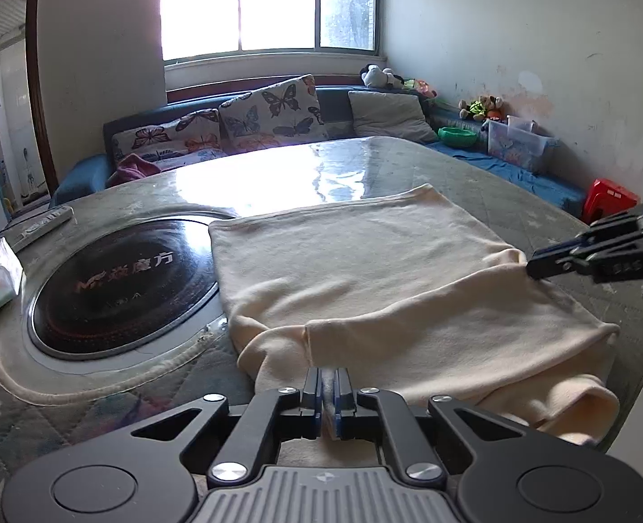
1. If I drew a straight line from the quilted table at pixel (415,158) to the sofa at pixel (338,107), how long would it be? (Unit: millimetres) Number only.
1712
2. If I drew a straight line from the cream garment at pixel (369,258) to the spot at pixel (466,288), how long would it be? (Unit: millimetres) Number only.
95
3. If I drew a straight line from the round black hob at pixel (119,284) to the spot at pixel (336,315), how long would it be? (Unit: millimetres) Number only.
213
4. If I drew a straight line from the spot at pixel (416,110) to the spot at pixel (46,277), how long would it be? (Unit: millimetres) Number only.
2473
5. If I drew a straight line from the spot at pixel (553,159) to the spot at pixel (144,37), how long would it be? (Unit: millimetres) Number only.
2643
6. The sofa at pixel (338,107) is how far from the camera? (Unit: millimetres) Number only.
2090
